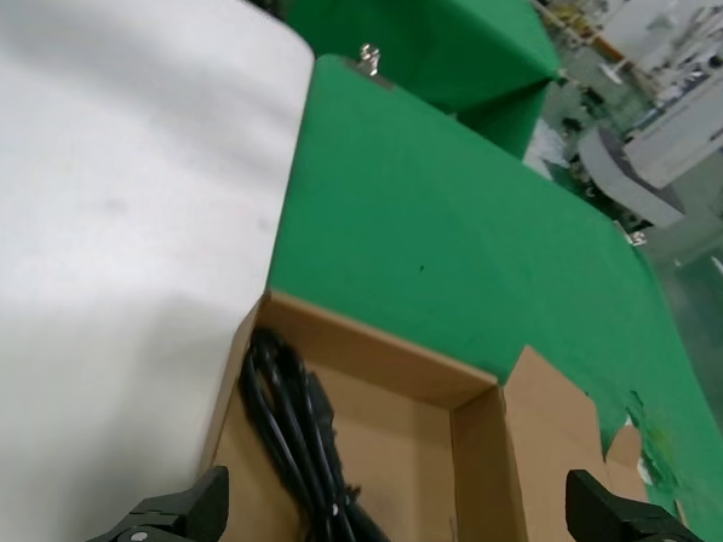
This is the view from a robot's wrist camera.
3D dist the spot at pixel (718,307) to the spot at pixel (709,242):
0.919 m
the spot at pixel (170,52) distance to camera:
0.432 m
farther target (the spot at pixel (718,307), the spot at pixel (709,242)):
the spot at pixel (709,242)
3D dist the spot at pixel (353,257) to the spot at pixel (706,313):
3.324 m
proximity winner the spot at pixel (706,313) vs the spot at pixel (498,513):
the spot at pixel (498,513)
